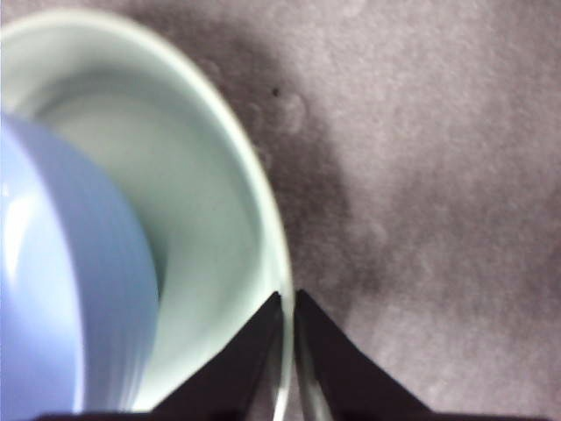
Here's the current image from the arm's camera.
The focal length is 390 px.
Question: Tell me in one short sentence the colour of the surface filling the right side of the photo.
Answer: The surface is greyish brown.

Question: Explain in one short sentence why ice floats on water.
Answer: Ice floats because it is less dense than liquid water.

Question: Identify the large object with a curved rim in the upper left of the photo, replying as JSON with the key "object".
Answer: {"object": "dish"}

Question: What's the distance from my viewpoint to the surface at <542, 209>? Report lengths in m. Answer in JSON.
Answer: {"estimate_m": 0.112}

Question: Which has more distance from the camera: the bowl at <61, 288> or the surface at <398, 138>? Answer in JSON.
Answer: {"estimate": "bowl at <61, 288>"}

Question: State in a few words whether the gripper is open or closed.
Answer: Closed, or nearly so

